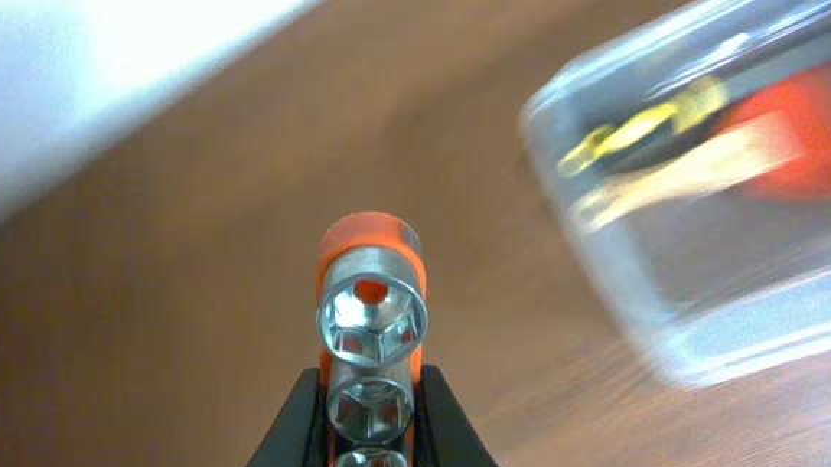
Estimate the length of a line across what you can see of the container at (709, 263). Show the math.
Real size ≈ 27.0 cm
Edge pixels: (678, 10), (678, 382)
Apparent size = 382 - 10 = 372 px
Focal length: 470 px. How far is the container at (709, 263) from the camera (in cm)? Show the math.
Distance from the camera = focal length · real size / apparent size = 470 · 27.0 / 372 = 34.1 cm
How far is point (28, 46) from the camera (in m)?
0.369
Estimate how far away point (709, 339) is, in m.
0.320
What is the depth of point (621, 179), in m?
0.342
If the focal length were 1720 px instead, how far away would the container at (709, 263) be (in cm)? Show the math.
Distance from the camera = focal length · real size / apparent size = 1720 · 27.0 / 372 = 124.8 cm
